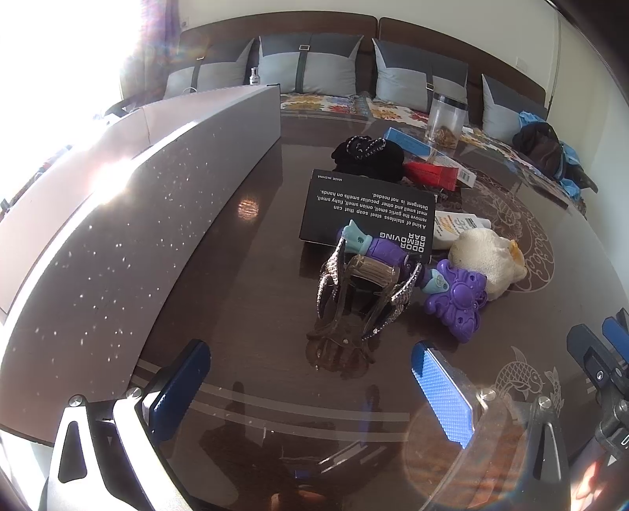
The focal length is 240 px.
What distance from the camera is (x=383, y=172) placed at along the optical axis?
246 millimetres

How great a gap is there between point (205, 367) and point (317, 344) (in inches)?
2.98

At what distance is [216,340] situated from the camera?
153 millimetres

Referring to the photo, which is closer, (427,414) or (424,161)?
(427,414)

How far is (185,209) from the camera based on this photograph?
17.3 centimetres

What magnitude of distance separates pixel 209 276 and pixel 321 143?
0.30m

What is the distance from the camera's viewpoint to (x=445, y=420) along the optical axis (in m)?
0.07

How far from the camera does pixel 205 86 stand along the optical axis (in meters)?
0.99

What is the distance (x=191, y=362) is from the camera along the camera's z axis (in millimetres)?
89

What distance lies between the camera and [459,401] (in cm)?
6.3

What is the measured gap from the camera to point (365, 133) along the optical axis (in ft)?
1.37

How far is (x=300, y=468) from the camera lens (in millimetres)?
104

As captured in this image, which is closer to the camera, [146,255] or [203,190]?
[146,255]

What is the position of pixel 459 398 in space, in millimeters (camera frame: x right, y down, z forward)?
(53, 44, 64)

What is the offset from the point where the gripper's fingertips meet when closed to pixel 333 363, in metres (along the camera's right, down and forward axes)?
(0.016, 0.023, 0.016)

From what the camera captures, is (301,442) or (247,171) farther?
(247,171)

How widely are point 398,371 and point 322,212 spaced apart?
0.12 m

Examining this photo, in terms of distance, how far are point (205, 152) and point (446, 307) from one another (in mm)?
227

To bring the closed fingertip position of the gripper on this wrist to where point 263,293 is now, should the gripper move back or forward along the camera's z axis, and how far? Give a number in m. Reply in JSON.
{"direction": "forward", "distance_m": 0.048}

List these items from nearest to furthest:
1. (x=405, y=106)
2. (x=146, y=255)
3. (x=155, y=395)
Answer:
1. (x=155, y=395)
2. (x=146, y=255)
3. (x=405, y=106)

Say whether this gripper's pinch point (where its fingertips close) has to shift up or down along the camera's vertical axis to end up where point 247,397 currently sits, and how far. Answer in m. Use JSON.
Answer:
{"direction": "down", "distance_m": 0.041}

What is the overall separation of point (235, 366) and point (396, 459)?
0.385ft

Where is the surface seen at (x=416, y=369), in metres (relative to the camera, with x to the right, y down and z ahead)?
(0.052, 0.046, 0.101)

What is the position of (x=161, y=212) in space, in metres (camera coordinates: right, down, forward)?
(-0.103, -0.042, 0.144)

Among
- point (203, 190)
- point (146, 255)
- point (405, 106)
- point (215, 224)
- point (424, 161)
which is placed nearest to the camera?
point (146, 255)

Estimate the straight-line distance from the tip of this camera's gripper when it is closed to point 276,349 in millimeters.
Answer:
33

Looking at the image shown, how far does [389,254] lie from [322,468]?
138 mm
